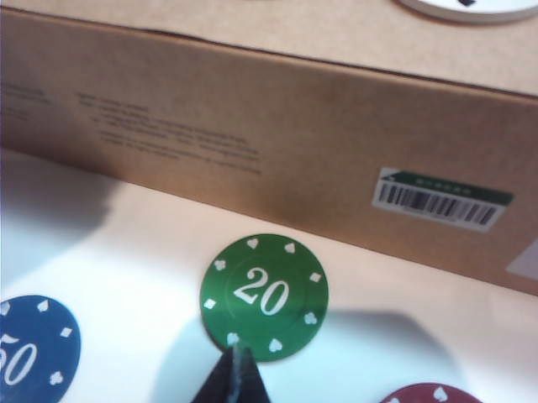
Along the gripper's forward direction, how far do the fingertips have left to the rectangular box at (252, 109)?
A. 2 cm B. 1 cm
A.
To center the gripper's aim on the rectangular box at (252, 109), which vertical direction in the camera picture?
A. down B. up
B.
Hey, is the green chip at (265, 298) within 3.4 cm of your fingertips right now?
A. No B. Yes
B.
